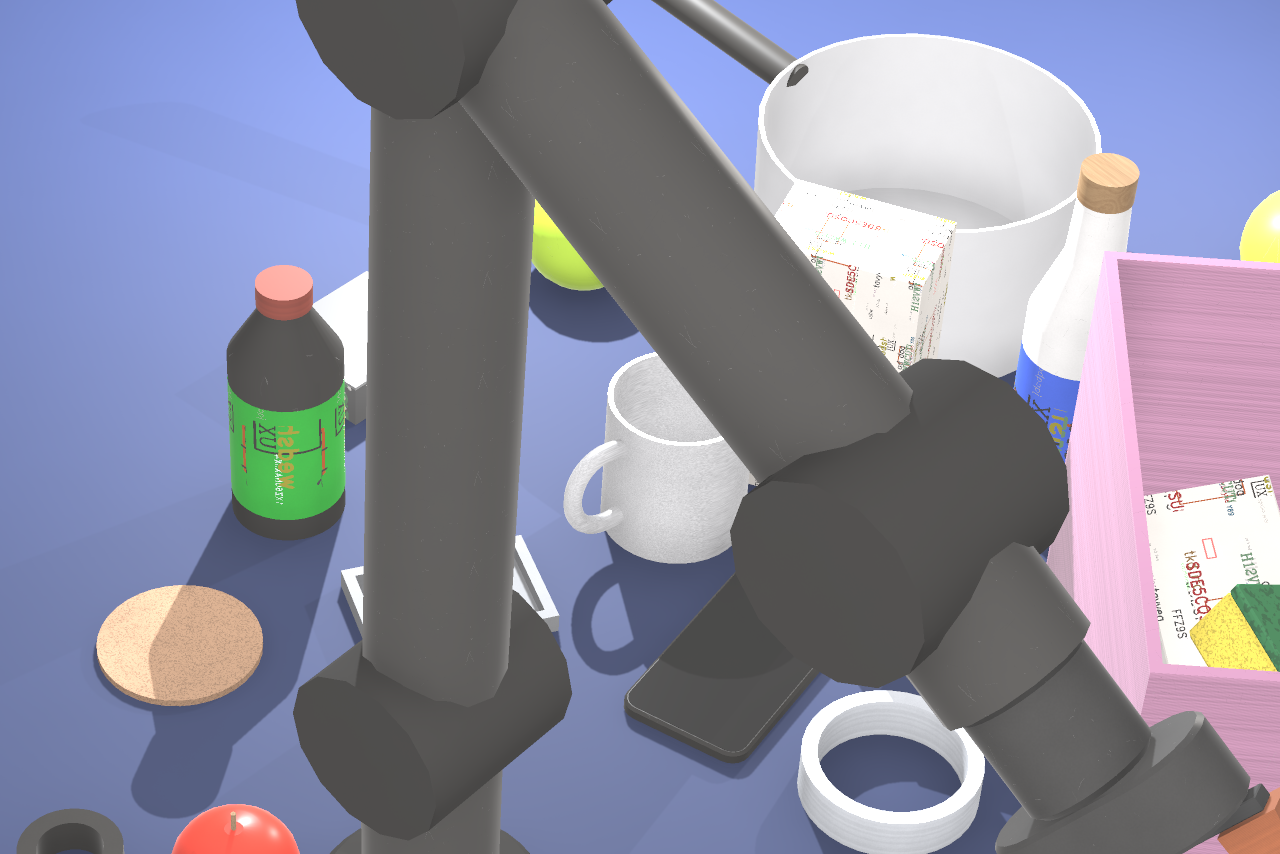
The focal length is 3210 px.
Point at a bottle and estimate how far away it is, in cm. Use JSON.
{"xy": [286, 412], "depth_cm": 168.0}
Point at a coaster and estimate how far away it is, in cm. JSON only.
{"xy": [179, 645], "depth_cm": 166.8}
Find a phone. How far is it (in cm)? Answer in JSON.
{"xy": [720, 680], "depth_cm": 166.4}
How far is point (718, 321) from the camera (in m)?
1.128
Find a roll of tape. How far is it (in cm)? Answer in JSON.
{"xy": [877, 823], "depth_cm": 157.4}
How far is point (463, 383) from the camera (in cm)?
126.4
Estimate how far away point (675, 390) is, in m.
1.762
